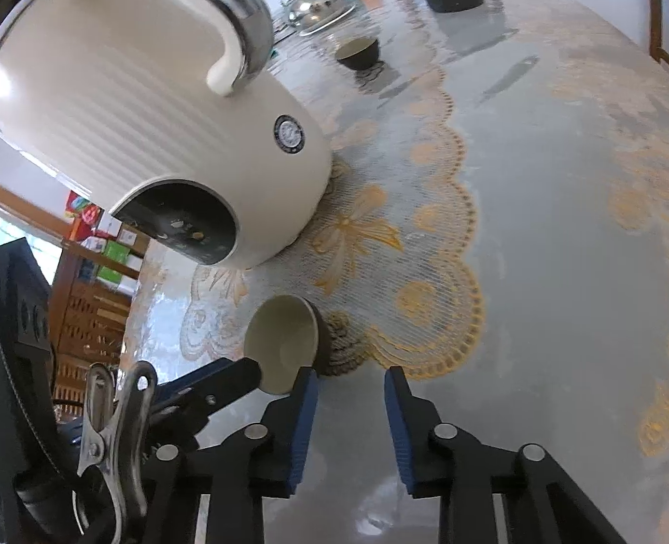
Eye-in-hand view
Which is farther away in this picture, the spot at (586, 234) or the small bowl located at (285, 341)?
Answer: The small bowl located at (285, 341)
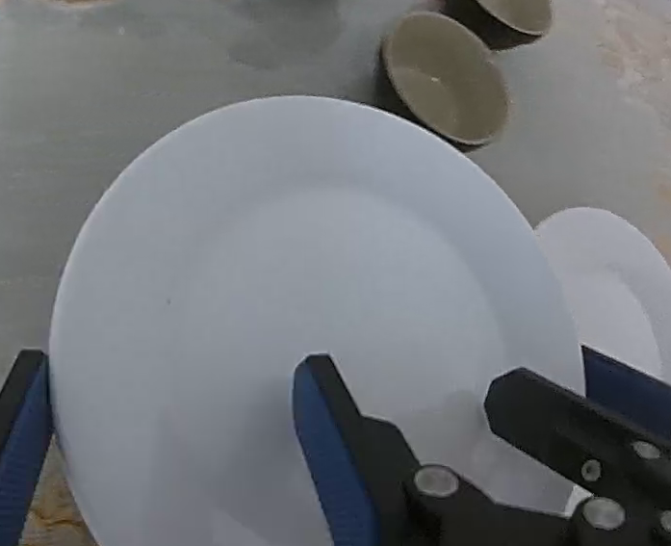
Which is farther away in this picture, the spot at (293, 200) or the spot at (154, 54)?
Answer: The spot at (154, 54)
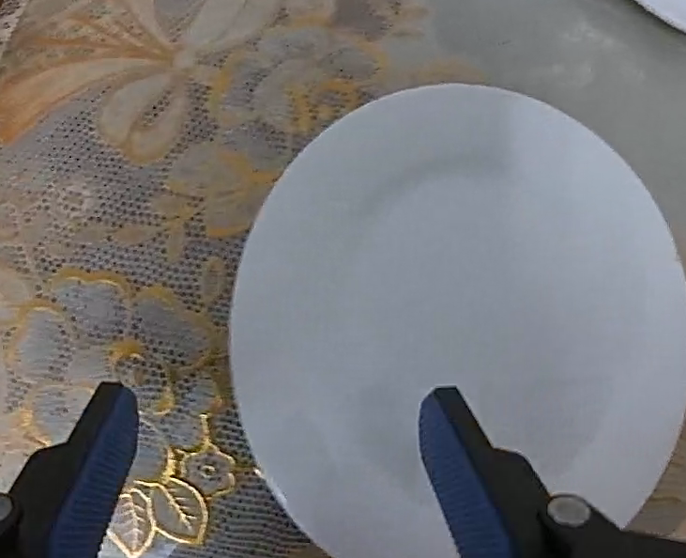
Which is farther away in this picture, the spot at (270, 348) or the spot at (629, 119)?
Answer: The spot at (629, 119)
